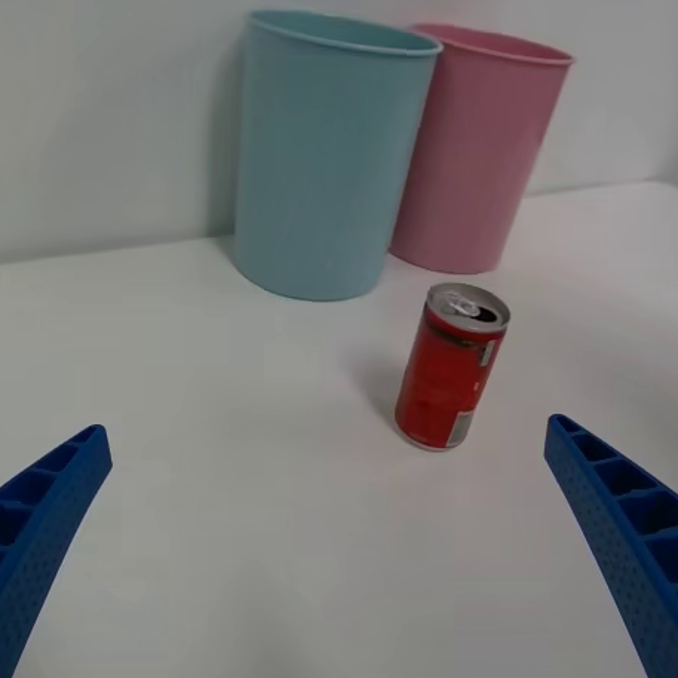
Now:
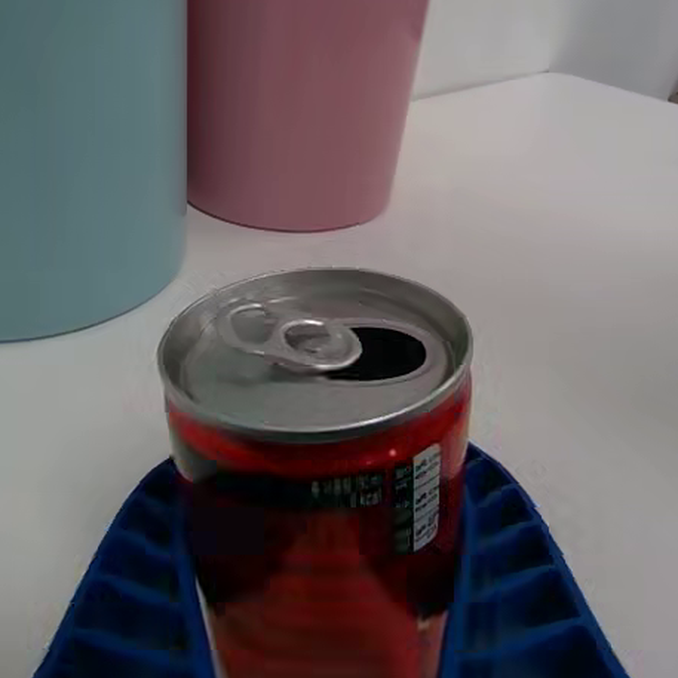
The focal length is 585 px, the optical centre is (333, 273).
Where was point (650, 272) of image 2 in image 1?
[656, 328]
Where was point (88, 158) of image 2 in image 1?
[364, 225]
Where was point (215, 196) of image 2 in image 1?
[401, 246]
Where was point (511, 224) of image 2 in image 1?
[575, 288]
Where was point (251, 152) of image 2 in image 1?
[427, 226]
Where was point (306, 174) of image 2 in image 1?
[454, 242]
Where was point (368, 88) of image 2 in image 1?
[496, 201]
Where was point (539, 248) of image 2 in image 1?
[589, 304]
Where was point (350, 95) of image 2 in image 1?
[486, 204]
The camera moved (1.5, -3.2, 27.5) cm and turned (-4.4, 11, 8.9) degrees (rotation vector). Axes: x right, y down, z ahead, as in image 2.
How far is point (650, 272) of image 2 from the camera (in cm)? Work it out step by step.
Same point in image 1: (656, 328)
Lens distortion: small
Without the rotation = (656, 328) rotated by (4.4, -11, -8.9) degrees = (523, 242)
Disparity in x = 523 - 650 = -127 px
Pixels from centre = 523 - 333 = 190 px
Depth = (focal length * move right - pixels from centre * move ahead) / disparity = (585 * 1.5 - 190 * 27.5) / (-127) = (877.5 - 5225) / (-127) = -4347.5 / (-127) = 34.2 cm
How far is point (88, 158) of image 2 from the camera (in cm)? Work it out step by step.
Same point in image 1: (364, 225)
Lens distortion: small
Without the rotation = (364, 225) rotated by (4.4, -11, -8.9) degrees = (240, 183)
Disparity in x = 240 - 88 = 152 px
Pixels from centre = 240 - 333 = -93 px
Depth = (focal length * move right - pixels from centre * move ahead) / disparity = (585 * 1.5 - (-93) * 27.5) / 152 = (877.5 - (-2557.5)) / 152 = 3435 / 152 = 22.6 cm
